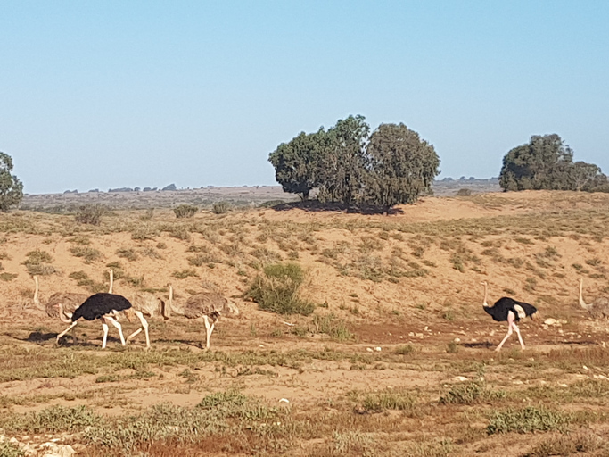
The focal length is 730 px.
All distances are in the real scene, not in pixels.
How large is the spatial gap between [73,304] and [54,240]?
11.4 metres

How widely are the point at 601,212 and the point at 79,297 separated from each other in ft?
143

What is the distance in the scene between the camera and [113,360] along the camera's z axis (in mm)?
13250

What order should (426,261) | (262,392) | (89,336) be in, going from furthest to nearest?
(426,261) > (89,336) > (262,392)

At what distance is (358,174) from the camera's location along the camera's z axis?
57.0 meters

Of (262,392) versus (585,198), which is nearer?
(262,392)

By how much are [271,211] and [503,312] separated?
43991 millimetres

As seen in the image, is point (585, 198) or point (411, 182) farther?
point (585, 198)

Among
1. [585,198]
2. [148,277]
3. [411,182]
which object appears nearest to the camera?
[148,277]

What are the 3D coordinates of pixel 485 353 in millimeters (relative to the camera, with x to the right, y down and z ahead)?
(4033, 2771, 16262)

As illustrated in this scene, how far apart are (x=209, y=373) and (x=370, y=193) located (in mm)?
43071

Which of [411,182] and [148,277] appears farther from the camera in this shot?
[411,182]

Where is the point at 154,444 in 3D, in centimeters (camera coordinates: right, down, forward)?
(-163, 235, 792)

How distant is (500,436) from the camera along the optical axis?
26.5 feet

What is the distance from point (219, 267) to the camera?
25699 mm

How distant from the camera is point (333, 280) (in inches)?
1033

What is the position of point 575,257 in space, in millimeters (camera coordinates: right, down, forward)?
(12369, 1322, 33334)

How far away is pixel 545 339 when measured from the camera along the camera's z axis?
19.8 metres

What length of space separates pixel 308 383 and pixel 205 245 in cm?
1578

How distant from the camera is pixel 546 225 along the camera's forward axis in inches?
1639

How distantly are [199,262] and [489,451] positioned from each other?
1907cm

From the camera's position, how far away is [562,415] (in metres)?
8.82

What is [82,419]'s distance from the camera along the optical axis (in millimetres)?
8818
